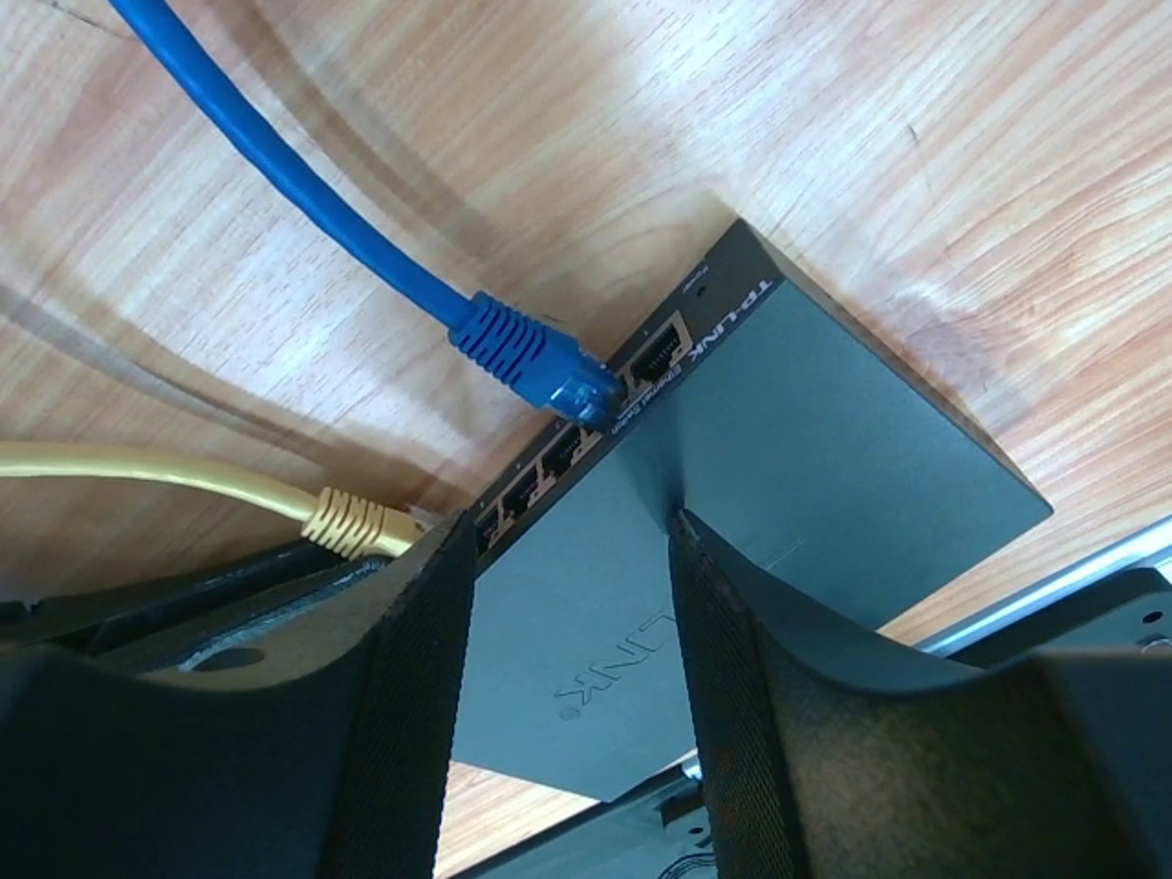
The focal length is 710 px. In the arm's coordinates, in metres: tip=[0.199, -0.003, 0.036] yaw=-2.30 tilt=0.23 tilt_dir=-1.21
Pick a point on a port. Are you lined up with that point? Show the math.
Port: pixel (555, 462)
Going straight down, the gripper lands at: (572, 533)
Error right in the picture ≈ -0.003 m
Error up in the picture ≈ 0.012 m
Picture right, in the arm's axes = (cos(yaw), sin(yaw)) = (cos(-2.30), sin(-2.30)) = (-0.666, -0.746)
Picture up, in the arm's axes = (-sin(yaw), cos(yaw)) = (0.746, -0.666)
Move = error right · picture right + error up · picture up = -0.003 · (-0.666, -0.746) + 0.012 · (0.746, -0.666) = (0.011, -0.006) m
New position = tip + move = (0.199, -0.003) + (0.011, -0.006) = (0.210, -0.009) m
Distance to move = √(0.011² + (-0.006)²) = 0.013 m
Lined up (within 0.02 m)? 0.013 < 0.02, so yes
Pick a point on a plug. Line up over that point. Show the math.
Plug: pixel (519, 348)
Going straight down, the gripper lands at: (572, 533)
Error right in the picture ≈ -0.010 m
Error up in the picture ≈ 0.041 m
Picture right, in the arm's axes = (cos(yaw), sin(yaw)) = (cos(-2.30), sin(-2.30)) = (-0.666, -0.746)
Picture up, in the arm's axes = (-sin(yaw), cos(yaw)) = (0.746, -0.666)
Move = error right · picture right + error up · picture up = -0.010 · (-0.666, -0.746) + 0.041 · (0.746, -0.666) = (0.037, -0.020) m
New position = tip + move = (0.199, -0.003) + (0.037, -0.020) = (0.236, -0.023) m
Distance to move = √(0.037² + (-0.020)²) = 0.042 m
Lined up already (within 0.02 m)? 0.042 ≥ 0.02, so no
